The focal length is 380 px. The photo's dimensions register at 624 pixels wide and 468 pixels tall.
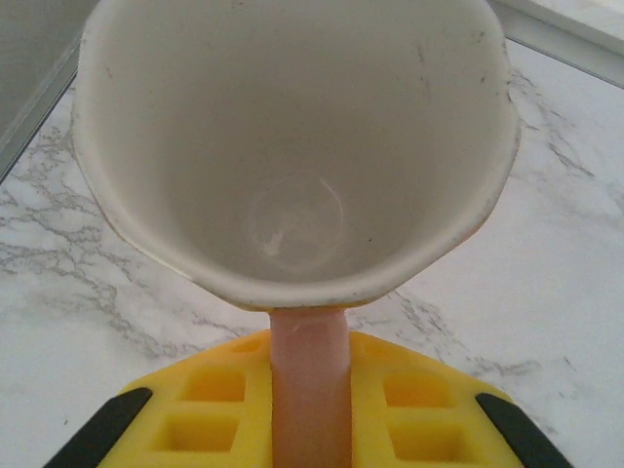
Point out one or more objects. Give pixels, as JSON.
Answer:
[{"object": "pink mug", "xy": [292, 146]}]

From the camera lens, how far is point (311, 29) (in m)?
0.089

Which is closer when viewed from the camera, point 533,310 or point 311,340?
point 311,340

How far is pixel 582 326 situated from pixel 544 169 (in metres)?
0.086

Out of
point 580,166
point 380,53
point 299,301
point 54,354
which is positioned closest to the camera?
point 299,301

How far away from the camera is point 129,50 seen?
7.4 cm

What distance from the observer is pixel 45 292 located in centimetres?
19.0

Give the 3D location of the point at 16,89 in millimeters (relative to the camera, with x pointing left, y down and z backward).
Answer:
(168, -82, -216)

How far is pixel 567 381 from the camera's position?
0.189 meters

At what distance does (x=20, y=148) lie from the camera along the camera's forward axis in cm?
20.7

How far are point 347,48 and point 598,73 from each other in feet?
0.734

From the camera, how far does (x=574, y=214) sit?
0.679 ft

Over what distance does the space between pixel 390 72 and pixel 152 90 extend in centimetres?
5.4

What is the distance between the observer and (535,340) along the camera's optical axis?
0.633ft

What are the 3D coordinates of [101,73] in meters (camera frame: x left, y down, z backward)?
(0.038, -0.029, -0.069)

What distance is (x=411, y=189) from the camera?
95mm

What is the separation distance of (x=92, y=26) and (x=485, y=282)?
194mm
